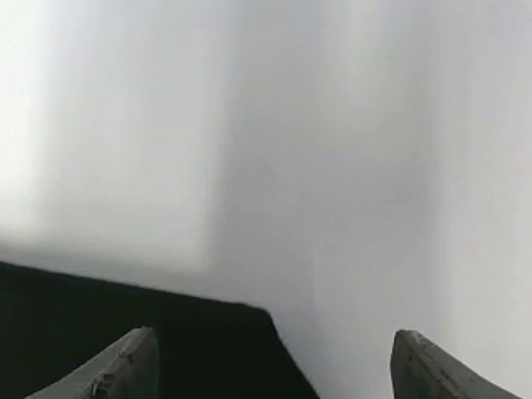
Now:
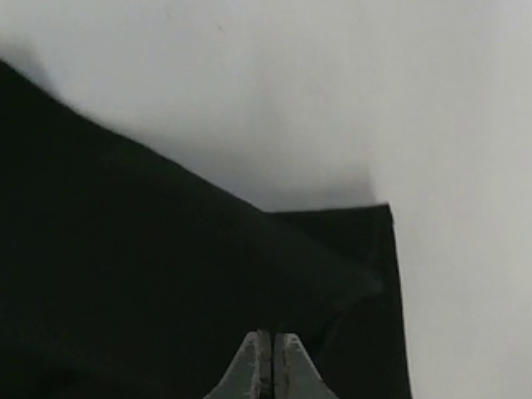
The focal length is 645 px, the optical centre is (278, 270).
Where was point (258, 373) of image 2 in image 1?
on the gripper
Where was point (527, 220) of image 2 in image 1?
out of view
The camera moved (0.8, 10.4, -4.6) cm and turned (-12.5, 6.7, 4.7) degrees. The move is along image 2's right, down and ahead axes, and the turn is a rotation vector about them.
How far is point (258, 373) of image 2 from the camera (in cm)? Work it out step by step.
In image 1: it moves with the camera, so can't triangulate
Estimated depth ≈ 11.3 cm
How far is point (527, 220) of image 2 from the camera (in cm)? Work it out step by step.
In image 1: out of view, so can't triangulate
Estimated depth ≈ 25.2 cm
